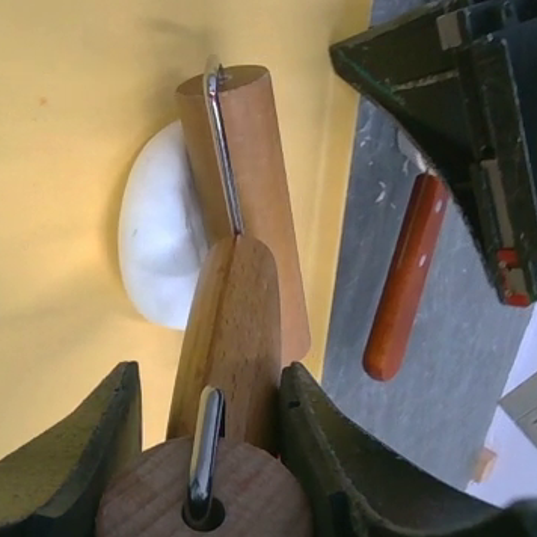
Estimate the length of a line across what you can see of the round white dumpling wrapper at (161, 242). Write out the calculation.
True size ≈ 6.8 cm
Endpoints: (153, 138), (168, 326)
Size in pixels = √((168 − 153)² + (326 − 138)²) = 189 px
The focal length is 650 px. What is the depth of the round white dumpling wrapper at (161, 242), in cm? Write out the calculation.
Distance = focal length × true size ÷ size in pixels = 650 × 6.8 ÷ 189 = 23.4 cm
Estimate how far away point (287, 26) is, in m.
0.249
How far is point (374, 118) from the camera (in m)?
0.323
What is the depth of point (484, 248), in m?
0.223
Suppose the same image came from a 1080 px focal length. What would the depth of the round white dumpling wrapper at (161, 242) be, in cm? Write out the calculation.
Distance = focal length × true size ÷ size in pixels = 1080 × 6.8 ÷ 189 = 38.9 cm
